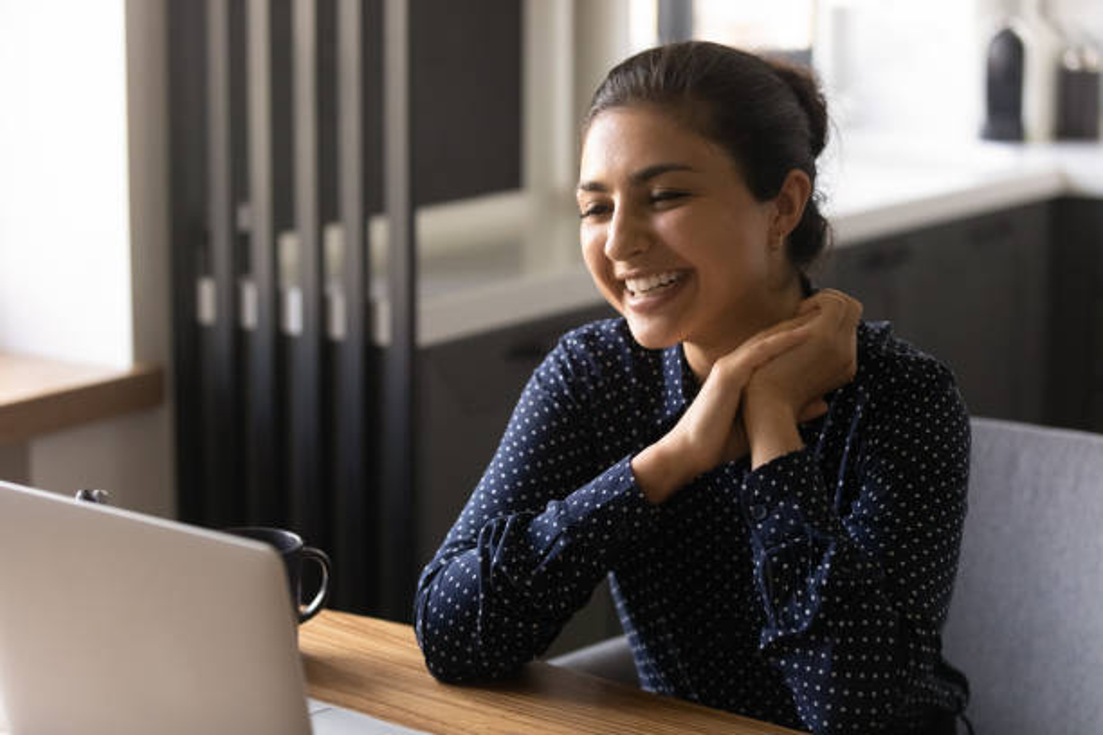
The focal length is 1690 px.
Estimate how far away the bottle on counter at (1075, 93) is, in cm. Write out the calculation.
Opposite edges: (1078, 45), (1077, 142)
Real size ≈ 24.8 cm
Size in the image = √((1078 − 1077)² + (142 − 45)²) = 97 px
Depth = focal length × real size / size in the image = 1690 × 24.8 / 97 = 432.1 cm
